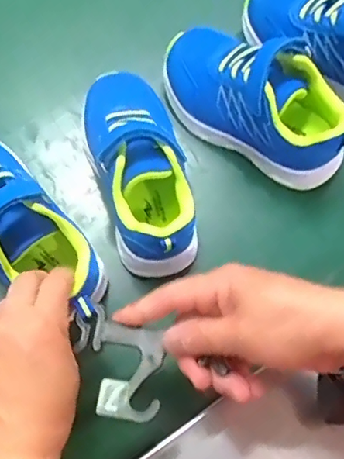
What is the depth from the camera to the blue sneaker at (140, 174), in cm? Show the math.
Edges: (112, 72), (174, 276)
Real span parallel to the image plane: about 15.9 cm
Span in the image = sqrt((174 - 112)^2 + (276 - 72)^2) = 213 px
Focal length: about 530 px
Depth = focal length * real span / span in the image = 530 * 15.9 / 213 = 39.6 cm
